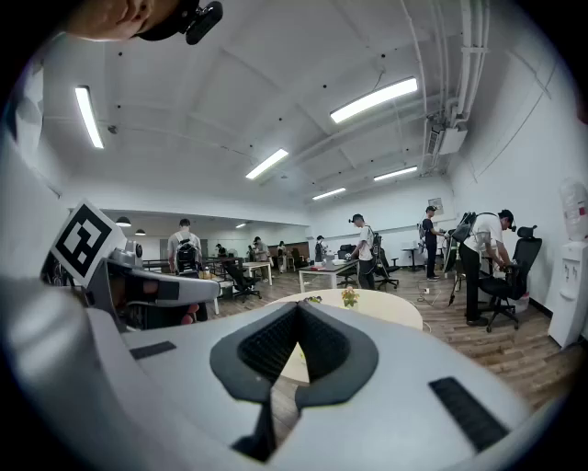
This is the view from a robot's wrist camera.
What distance is pixel (x=260, y=257) from the camera at in feet?
Close to 16.0 feet.
What distance is pixel (x=266, y=197) from the camera at in feet?
Close to 15.5 feet.
What distance is the orange blooms seen at (x=349, y=297) from the camera at in feet?
Close to 2.4 feet.
What distance is pixel (x=232, y=193) from the camera at in feet?
Close to 12.5 feet.
What distance is pixel (x=390, y=253) from the camera at in feet?
Close to 14.4 feet.
What distance is pixel (x=407, y=187) from the camera at in feet?
Close to 13.3 feet.
How far off is pixel (x=395, y=156) from whoever took this picture in feet?
The camera is 10.8 feet from pixel (x=395, y=156).
What is the distance between the camera and pixel (x=317, y=120) in feet?
The camera is 7.7 feet from pixel (x=317, y=120).
